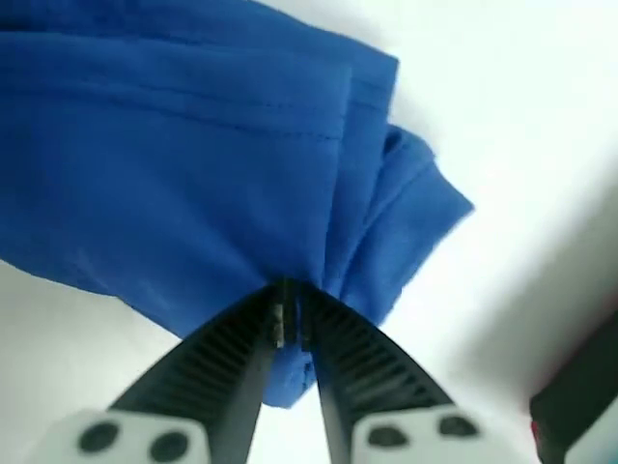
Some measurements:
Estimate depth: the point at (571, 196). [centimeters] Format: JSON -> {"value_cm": 14.1}
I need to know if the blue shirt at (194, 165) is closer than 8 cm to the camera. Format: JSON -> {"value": false}
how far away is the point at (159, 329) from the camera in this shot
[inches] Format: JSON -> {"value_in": 6.7}
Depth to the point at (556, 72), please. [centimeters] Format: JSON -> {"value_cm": 12.6}
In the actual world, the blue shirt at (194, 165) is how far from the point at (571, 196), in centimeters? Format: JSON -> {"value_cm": 12.0}
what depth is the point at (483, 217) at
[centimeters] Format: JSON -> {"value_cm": 14.5}
